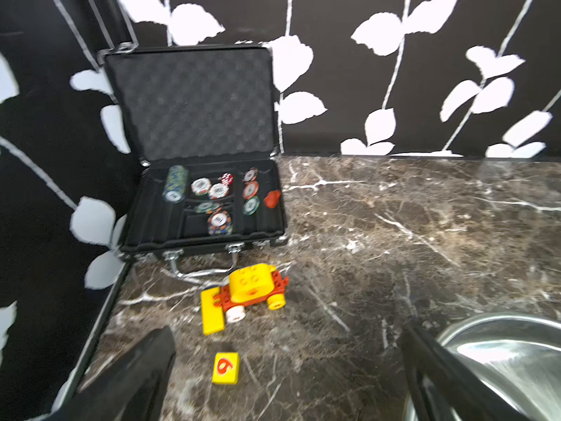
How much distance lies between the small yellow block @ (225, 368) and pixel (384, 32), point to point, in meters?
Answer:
The actual distance between the small yellow block @ (225, 368) and pixel (384, 32) is close to 0.579 m.
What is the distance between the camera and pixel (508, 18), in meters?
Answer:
Pixel (508, 18) is at a depth of 0.405 m.
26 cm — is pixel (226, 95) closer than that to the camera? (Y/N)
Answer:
N
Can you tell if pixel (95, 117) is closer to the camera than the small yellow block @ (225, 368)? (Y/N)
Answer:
N
